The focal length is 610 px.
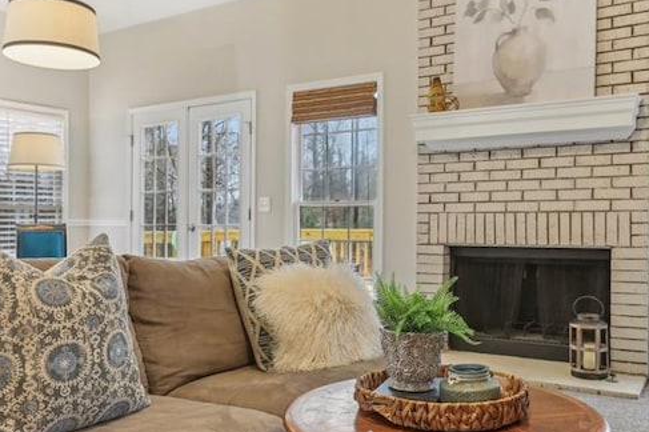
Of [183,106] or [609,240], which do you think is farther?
[183,106]

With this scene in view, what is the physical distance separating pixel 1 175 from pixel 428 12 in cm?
403

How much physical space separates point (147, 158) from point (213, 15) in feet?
4.98

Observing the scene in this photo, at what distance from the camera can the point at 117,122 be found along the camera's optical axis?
626 centimetres

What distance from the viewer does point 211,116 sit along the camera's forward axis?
5614 millimetres

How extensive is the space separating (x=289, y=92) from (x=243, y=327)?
126 inches

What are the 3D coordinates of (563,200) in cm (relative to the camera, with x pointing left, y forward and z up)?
(-151, 384, 10)

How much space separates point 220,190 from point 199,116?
71 centimetres

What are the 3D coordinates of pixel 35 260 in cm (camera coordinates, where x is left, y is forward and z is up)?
(86, 186, -13)

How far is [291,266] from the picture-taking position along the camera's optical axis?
2339 mm

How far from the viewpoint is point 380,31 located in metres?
4.67

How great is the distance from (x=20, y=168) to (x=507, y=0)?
13.3 ft

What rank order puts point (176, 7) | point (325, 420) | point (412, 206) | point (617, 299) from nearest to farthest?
point (325, 420), point (617, 299), point (412, 206), point (176, 7)

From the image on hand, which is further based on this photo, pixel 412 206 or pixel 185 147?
pixel 185 147

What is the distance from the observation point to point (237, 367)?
2.19 metres

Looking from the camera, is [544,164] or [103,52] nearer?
[544,164]

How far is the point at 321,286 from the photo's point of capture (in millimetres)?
2205

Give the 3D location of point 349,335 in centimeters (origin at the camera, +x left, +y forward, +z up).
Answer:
(-9, 220, -43)

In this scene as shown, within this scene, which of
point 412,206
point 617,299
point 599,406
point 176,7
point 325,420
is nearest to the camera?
point 325,420

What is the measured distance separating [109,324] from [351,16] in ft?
12.4

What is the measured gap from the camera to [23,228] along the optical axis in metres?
3.88

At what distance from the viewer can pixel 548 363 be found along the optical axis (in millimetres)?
3886

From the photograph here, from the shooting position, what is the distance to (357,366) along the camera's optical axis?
2158 mm
